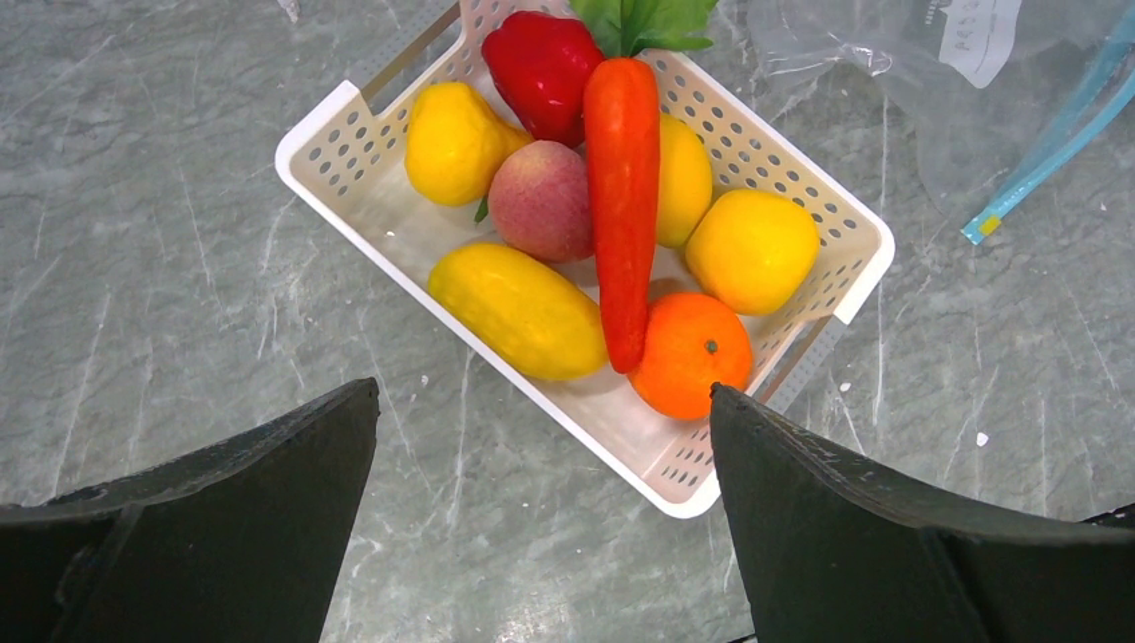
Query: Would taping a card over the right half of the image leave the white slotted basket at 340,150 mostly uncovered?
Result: Yes
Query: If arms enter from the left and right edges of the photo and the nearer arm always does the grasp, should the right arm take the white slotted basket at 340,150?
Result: No
